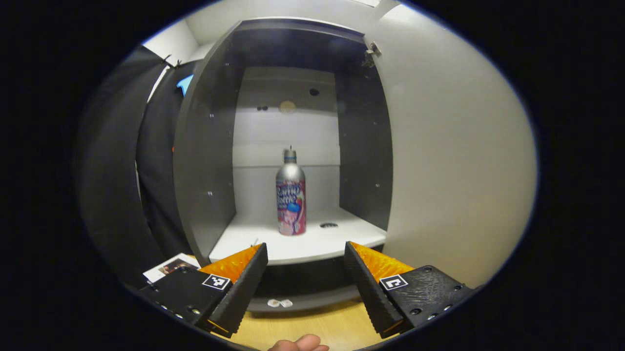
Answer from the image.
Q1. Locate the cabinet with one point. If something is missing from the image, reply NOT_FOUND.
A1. <205, 161>

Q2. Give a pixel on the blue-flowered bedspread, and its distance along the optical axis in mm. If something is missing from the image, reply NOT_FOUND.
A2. NOT_FOUND

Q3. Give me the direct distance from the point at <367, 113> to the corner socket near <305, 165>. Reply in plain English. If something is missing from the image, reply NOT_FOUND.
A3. NOT_FOUND

